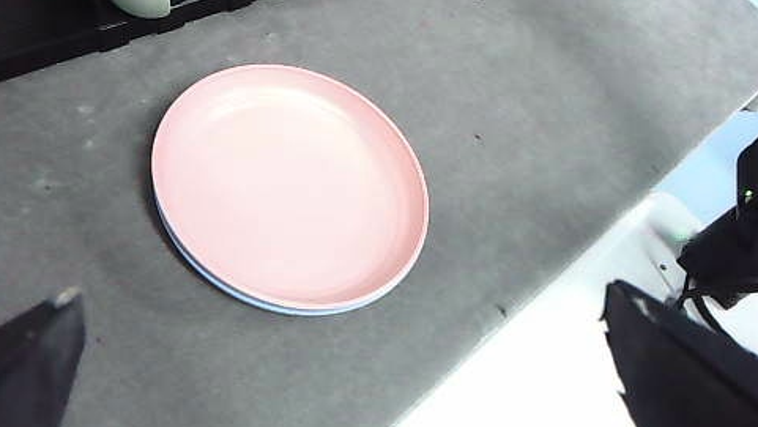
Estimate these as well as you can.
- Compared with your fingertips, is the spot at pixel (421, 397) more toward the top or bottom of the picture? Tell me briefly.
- The spot at pixel (421, 397) is nearer the bottom of the picture than the fingertips.
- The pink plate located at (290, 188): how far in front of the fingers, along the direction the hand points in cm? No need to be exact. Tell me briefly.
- About 37 cm, forward only.
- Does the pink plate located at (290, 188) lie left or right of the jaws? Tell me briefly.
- Should be left.
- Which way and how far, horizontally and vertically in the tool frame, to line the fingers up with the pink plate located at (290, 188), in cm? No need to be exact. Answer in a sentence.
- Move 4 cm to the left and 15 cm down.
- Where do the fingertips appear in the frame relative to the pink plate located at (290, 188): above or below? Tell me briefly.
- The fingertips appear below the pink plate located at (290, 188) in the frame.
